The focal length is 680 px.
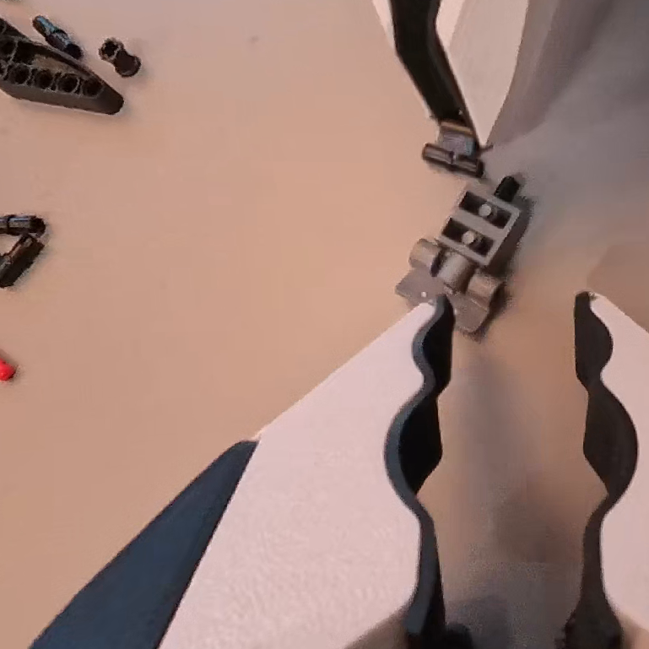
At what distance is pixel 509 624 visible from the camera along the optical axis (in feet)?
0.477

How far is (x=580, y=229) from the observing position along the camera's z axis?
0.531 feet

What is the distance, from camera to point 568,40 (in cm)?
17.6

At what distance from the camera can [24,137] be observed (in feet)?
0.778

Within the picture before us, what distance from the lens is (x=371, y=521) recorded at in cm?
8.1

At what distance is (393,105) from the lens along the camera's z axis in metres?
0.192

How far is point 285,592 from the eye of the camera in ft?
0.244

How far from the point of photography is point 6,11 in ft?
0.831
